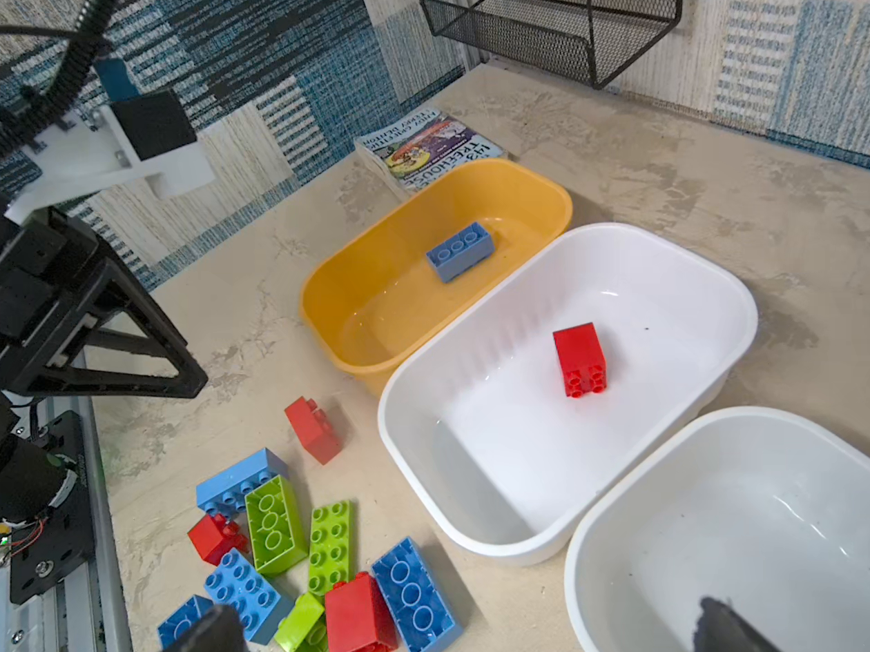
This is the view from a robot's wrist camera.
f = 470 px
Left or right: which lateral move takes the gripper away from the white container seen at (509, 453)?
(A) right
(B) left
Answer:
(B) left
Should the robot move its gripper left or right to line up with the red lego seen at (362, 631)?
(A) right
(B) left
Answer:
(B) left
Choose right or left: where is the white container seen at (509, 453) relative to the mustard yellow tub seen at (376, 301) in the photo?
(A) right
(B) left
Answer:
(A) right
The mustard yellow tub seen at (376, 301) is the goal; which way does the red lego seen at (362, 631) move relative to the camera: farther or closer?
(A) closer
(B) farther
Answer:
(B) farther
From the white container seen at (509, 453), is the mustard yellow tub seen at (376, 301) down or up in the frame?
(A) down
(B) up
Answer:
(B) up
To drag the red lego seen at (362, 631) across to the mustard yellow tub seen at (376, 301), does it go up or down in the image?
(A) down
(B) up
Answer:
(B) up
